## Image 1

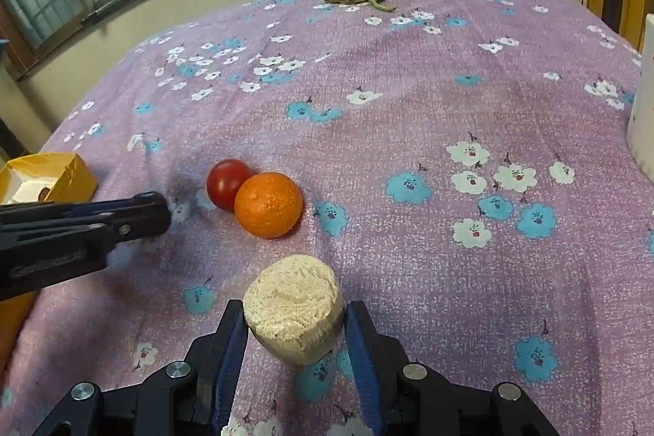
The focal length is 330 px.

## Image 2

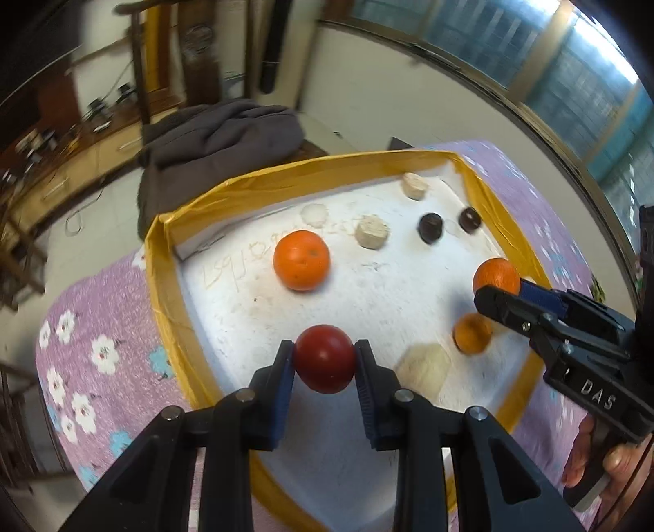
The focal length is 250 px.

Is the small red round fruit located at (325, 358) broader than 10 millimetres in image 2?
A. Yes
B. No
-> A. Yes
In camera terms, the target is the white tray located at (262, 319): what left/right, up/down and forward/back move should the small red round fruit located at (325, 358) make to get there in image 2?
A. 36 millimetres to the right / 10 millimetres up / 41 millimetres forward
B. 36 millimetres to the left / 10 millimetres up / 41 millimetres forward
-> B. 36 millimetres to the left / 10 millimetres up / 41 millimetres forward
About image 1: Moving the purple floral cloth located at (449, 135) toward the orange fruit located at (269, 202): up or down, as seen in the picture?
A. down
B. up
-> A. down
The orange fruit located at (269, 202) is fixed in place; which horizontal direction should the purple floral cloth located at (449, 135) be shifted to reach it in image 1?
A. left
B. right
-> A. left
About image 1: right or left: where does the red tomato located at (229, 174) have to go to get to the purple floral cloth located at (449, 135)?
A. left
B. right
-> B. right
